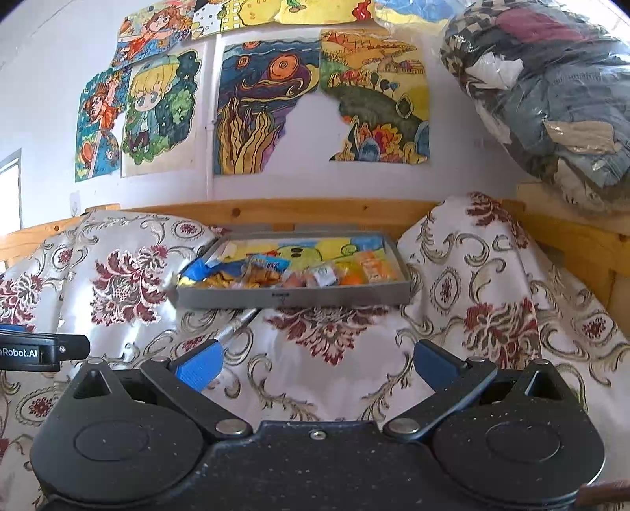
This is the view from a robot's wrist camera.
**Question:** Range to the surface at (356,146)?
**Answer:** 0.636 m.

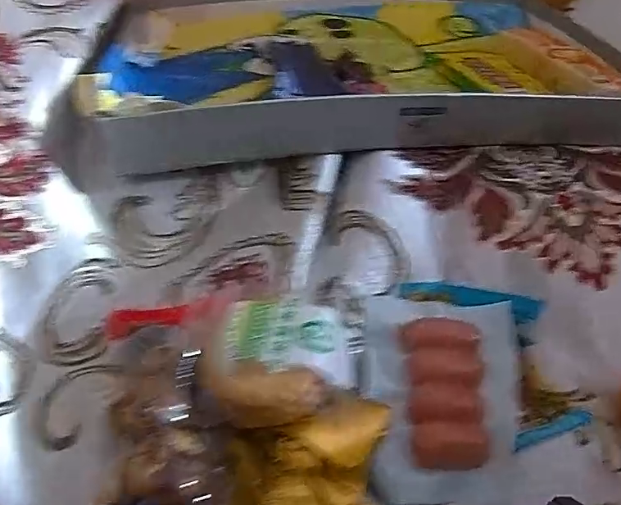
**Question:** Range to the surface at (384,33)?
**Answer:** 0.476 m.

